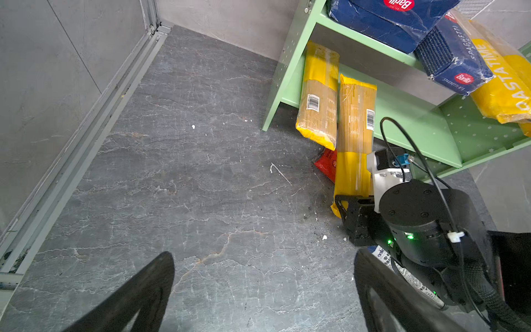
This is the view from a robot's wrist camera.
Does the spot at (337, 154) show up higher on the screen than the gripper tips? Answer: yes
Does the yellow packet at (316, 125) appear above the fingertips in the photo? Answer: yes
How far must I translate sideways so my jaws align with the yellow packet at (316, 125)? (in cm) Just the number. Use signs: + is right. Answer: +9.5
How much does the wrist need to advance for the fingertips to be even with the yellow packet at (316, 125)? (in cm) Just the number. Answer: 26.0
